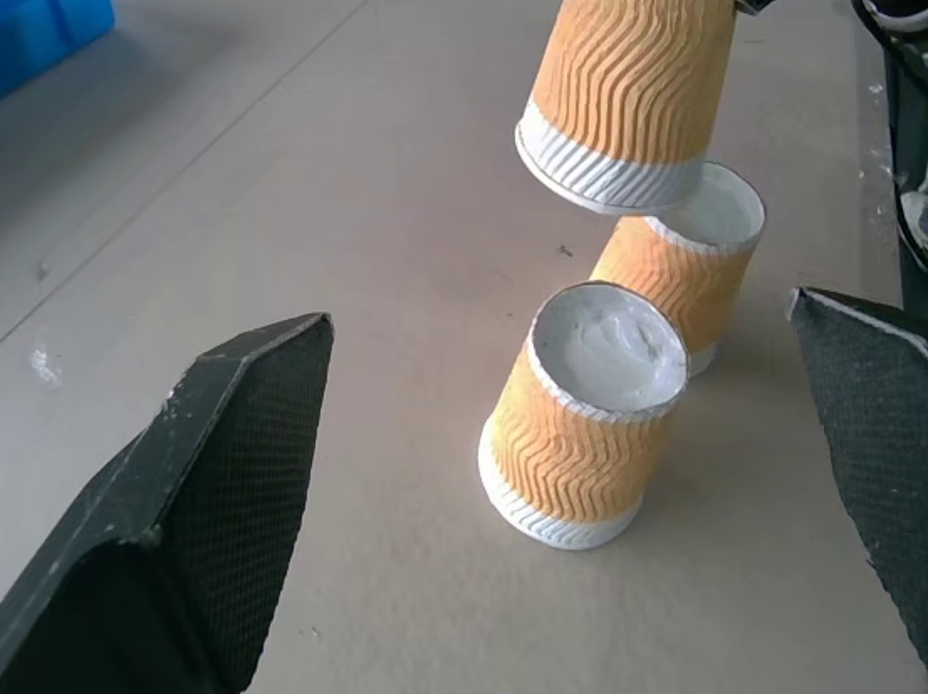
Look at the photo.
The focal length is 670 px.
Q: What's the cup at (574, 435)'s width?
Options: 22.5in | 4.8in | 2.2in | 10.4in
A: 2.2in
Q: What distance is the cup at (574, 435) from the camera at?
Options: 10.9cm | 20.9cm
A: 20.9cm
